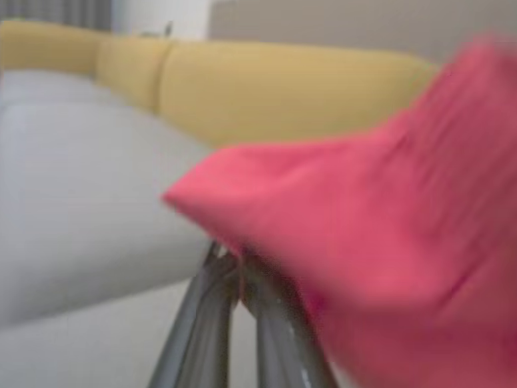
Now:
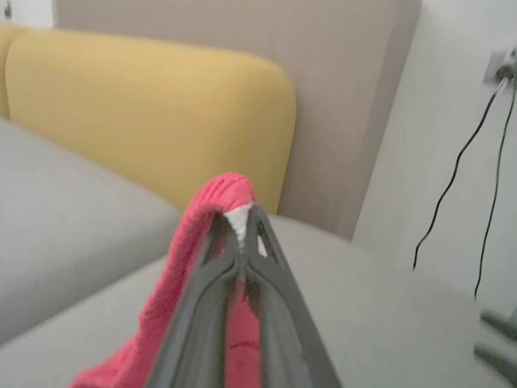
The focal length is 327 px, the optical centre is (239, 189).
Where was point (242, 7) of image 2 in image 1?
[405, 11]
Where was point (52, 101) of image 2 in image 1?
[199, 100]
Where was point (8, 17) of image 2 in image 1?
[168, 33]
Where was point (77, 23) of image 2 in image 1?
[228, 34]
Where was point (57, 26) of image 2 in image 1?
[209, 38]
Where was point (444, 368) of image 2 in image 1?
out of view
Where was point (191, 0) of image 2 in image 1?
[346, 8]
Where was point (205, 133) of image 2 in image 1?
[357, 131]
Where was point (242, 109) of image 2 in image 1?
[405, 107]
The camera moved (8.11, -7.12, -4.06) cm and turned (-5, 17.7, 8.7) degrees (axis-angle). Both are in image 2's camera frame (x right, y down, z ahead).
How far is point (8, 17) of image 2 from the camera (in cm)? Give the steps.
In image 1: (168, 33)
Lens distortion: too large to triangulate
Estimated depth ~ 178.9 cm
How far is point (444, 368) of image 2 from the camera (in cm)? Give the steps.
In image 1: out of view, so can't triangulate
Estimated depth ~ 39.8 cm
